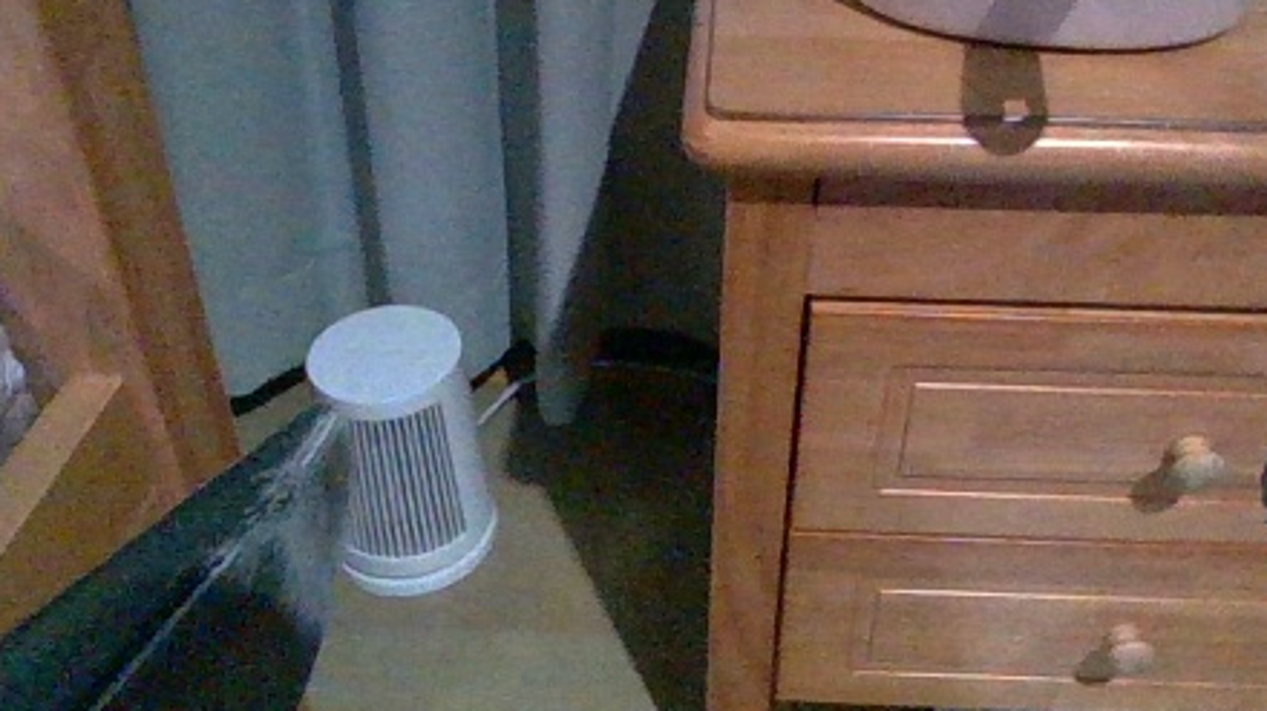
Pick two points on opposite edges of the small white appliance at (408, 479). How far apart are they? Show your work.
True span ≈ 21.7 cm
Edges: (375, 310), (430, 592)
Span in pixels = sqrt((430 - 375)^2 + (592 - 310)^2) = 287 px
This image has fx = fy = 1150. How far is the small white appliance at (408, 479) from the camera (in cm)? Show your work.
Depth = focal length * true span / span in pixels = 1150 * 21.7 / 287 = 87.0 cm
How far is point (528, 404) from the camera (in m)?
1.022
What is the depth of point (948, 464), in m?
0.565
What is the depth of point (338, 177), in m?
0.944
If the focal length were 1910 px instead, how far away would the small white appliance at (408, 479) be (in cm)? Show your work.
Depth = focal length * true span / span in pixels = 1910 * 21.7 / 287 = 144.4 cm
